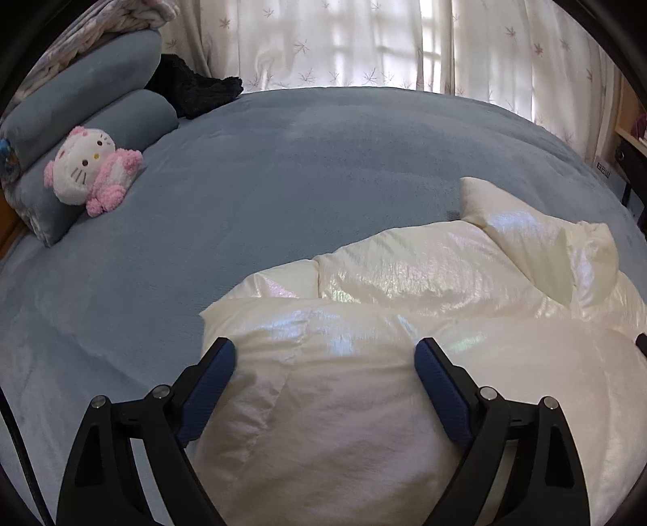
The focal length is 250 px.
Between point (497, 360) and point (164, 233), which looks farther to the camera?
point (164, 233)

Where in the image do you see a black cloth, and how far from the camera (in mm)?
(194, 89), 643 mm

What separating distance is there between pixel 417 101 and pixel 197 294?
0.76m

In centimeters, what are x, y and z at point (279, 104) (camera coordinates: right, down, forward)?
(-11.8, -47.2, 57.5)

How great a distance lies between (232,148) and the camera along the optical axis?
1.277 feet

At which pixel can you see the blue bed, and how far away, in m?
[283, 162], 0.331 m

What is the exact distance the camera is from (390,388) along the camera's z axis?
0.10 m

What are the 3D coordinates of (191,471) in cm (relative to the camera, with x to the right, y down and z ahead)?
(-3.2, 4.8, 4.0)

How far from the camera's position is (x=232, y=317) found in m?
0.13

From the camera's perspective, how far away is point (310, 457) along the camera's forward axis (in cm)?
8.0

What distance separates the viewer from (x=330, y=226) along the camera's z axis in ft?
0.78

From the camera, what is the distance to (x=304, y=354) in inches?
4.35

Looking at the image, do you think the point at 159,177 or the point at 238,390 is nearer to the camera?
the point at 238,390

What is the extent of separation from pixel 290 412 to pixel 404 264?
0.353ft

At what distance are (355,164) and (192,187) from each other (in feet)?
0.77

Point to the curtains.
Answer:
[364, 41]

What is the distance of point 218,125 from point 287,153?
31.9cm

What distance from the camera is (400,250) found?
0.509 ft

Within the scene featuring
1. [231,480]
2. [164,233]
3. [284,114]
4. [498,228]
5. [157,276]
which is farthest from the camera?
[284,114]

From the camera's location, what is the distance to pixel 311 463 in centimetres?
7.8
